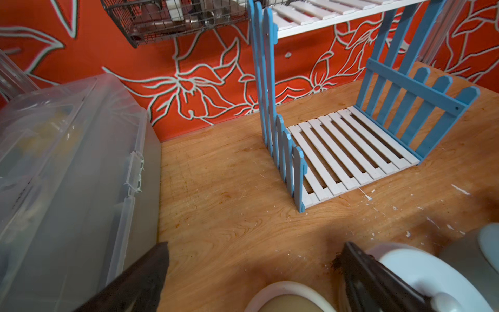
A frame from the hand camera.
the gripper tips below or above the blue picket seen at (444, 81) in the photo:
below
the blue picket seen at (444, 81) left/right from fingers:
33.0 centimeters right
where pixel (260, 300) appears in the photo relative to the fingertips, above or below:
below
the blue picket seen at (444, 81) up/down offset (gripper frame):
5.2 centimeters up
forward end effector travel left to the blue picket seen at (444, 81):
25.5 centimeters
